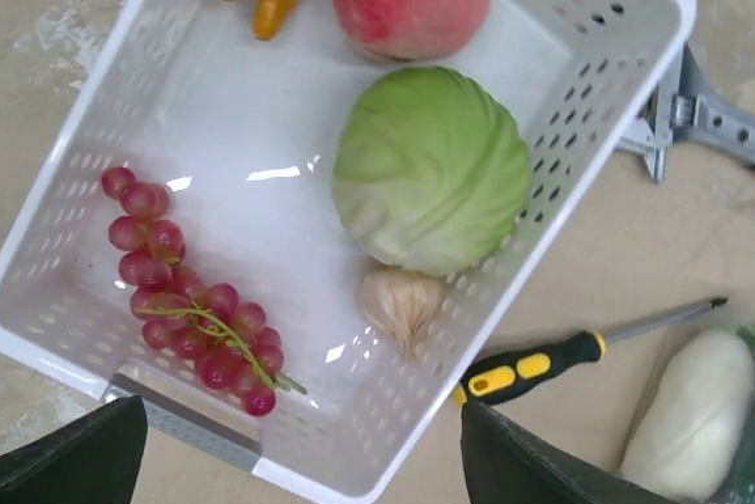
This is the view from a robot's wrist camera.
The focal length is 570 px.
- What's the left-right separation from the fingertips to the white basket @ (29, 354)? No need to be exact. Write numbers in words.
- Left: one hundred twenty-six millimetres
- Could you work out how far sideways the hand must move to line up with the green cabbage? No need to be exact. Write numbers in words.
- Right: fifty-two millimetres
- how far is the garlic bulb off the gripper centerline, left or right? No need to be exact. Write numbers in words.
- Right: forty-six millimetres
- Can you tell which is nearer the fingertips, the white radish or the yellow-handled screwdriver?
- The yellow-handled screwdriver
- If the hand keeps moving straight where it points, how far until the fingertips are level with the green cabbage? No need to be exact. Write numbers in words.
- One hundred thirty-one millimetres
